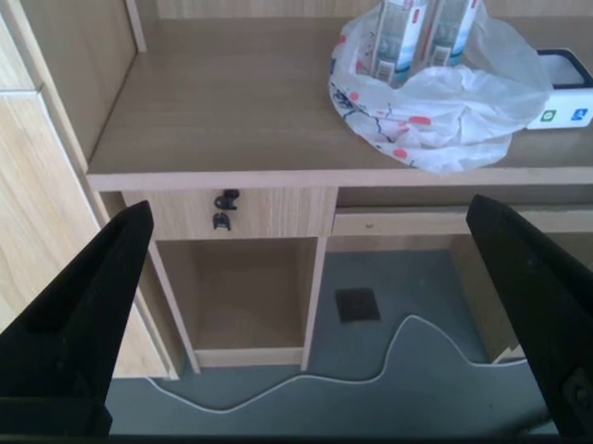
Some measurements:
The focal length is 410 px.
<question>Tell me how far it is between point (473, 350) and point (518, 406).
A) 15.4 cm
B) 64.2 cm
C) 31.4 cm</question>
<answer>A</answer>
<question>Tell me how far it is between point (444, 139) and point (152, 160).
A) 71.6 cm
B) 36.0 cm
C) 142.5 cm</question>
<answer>B</answer>
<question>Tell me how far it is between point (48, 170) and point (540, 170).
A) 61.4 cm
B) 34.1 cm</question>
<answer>A</answer>
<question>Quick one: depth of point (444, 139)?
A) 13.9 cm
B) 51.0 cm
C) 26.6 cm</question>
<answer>B</answer>
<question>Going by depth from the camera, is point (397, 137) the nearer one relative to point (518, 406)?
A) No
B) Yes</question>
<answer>B</answer>
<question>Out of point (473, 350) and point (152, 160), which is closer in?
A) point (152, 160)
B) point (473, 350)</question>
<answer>A</answer>
